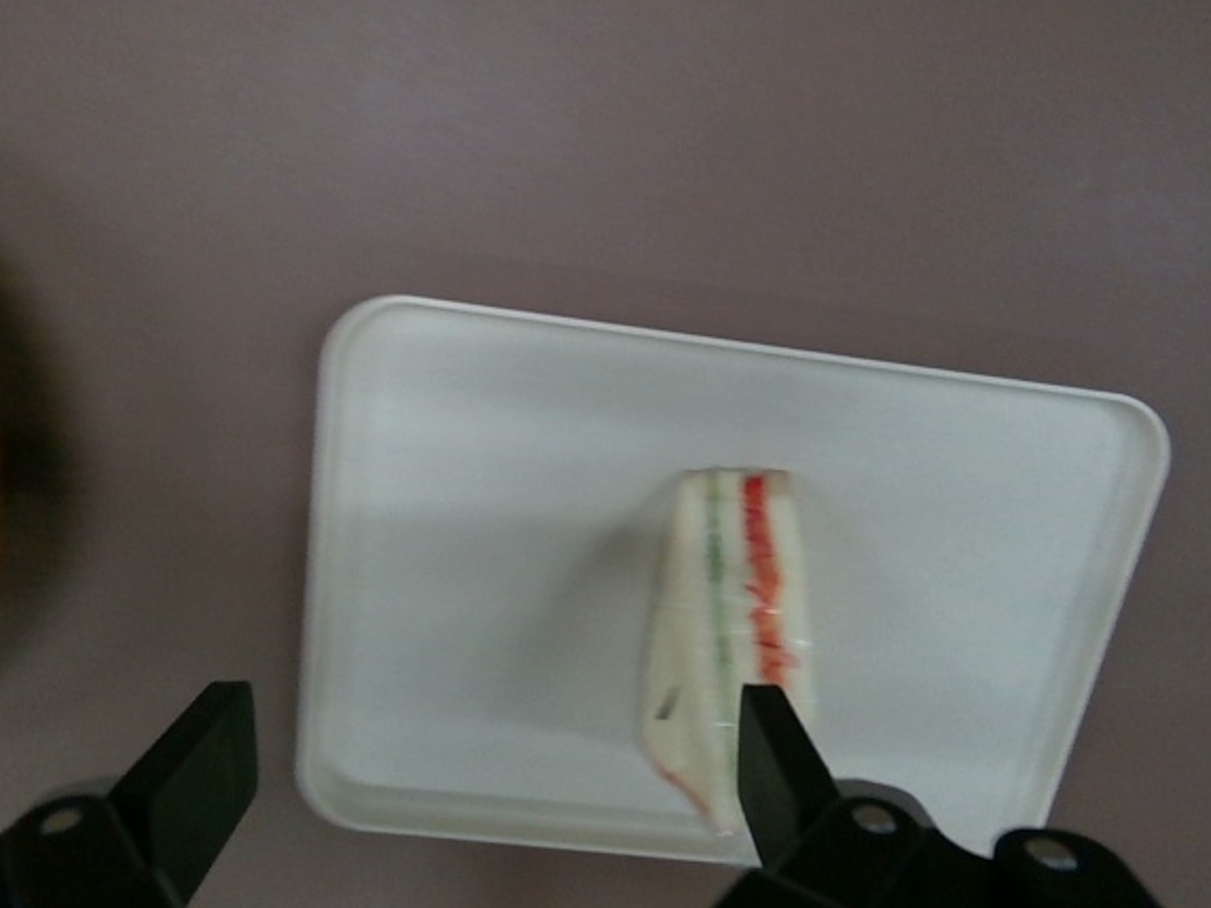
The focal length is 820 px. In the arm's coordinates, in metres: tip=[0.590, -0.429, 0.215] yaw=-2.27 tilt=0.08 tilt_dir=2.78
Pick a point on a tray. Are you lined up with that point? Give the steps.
Tray: pixel (475, 545)
Going straight down, the gripper lands at: (522, 437)
Error right in the image ≈ -0.023 m
Error up in the image ≈ -0.051 m
Image right, in the arm's axes = (cos(yaw), sin(yaw)) = (cos(-2.27), sin(-2.27)) = (-0.644, -0.765)
Image up, in the arm's axes = (-sin(yaw), cos(yaw)) = (0.765, -0.644)
Move = error right * image right + error up * image up = -0.023 * (-0.644, -0.765) + (-0.051) * (0.765, -0.644) = (-0.024, 0.050) m
New position = tip + move = (0.590, -0.429) + (-0.024, 0.050) = (0.566, -0.379) m
Distance to move = sqrt((-0.024)^2 + 0.050^2) = 0.055 m
Lined up (within 0.02 m)? 0.055 >= 0.02, so no
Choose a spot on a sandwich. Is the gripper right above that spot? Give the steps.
Sandwich: pixel (729, 631)
Going straight down, the gripper lands at: (522, 437)
Error right in the image ≈ 0.083 m
Error up in the image ≈ -0.069 m
Image right, in the arm's axes = (cos(yaw), sin(yaw)) = (cos(-2.27), sin(-2.27)) = (-0.644, -0.765)
Image up, in the arm's axes = (-sin(yaw), cos(yaw)) = (0.765, -0.644)
Move = error right * image right + error up * image up = 0.083 * (-0.644, -0.765) + (-0.069) * (0.765, -0.644) = (-0.106, -0.019) m
New position = tip + move = (0.590, -0.429) + (-0.106, -0.019) = (0.484, -0.448) m
Distance to move = sqrt((-0.106)^2 + (-0.019)^2) = 0.108 m
Lined up (within 0.02 m)? 0.108 >= 0.02, so no
